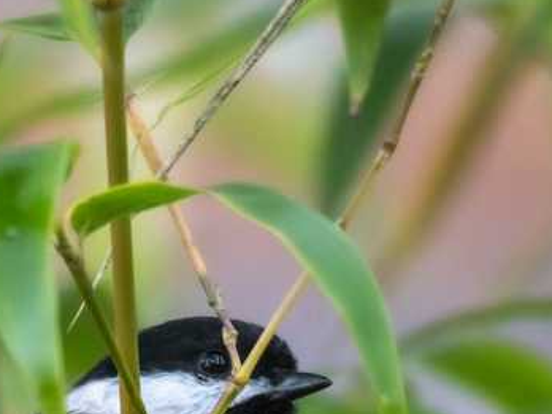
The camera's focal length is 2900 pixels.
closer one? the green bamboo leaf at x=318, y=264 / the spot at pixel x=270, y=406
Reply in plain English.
Between the green bamboo leaf at x=318, y=264 and the spot at pixel x=270, y=406, the one closer to the camera is the green bamboo leaf at x=318, y=264.
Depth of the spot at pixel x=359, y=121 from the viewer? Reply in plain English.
Seen from the camera, the spot at pixel x=359, y=121 lies at a depth of 0.587 meters.
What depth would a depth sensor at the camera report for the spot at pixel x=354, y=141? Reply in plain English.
The camera depth at the spot at pixel x=354, y=141 is 0.586 meters.
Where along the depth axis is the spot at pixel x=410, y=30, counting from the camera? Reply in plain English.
The spot at pixel x=410, y=30 is at a depth of 0.587 meters.
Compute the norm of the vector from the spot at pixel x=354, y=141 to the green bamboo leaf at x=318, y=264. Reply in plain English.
Going straight from the spot at pixel x=354, y=141 to the green bamboo leaf at x=318, y=264 covers 0.224 meters.
